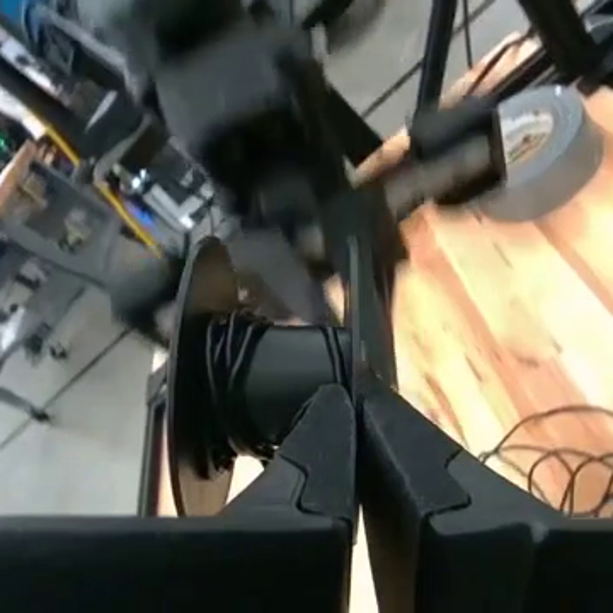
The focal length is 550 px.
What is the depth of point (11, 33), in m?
0.802
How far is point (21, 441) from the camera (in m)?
3.438
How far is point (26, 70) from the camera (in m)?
0.951
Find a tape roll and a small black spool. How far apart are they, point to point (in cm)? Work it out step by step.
Tape roll: at (552, 145), depth ≈ 51.2 cm
Small black spool: at (235, 419), depth ≈ 12.8 cm
Difference in the image plane ≈ 30.5 cm
Depth difference = 51.2 − 12.8 = 38.4 cm
Straight-line distance = √(difference in the image plane² + depth difference²) = √(30.5² + 38.4²) = 49.0 cm
